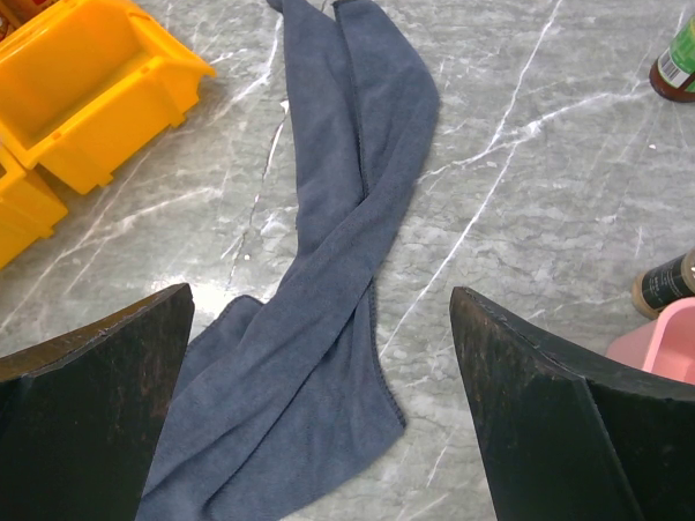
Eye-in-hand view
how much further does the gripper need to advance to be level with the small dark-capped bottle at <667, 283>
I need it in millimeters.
96 millimeters
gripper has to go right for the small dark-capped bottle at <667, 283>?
Yes
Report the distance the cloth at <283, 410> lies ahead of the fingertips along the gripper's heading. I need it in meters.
0.037 meters
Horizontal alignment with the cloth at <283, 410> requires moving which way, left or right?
Left
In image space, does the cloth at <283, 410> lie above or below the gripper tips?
Below
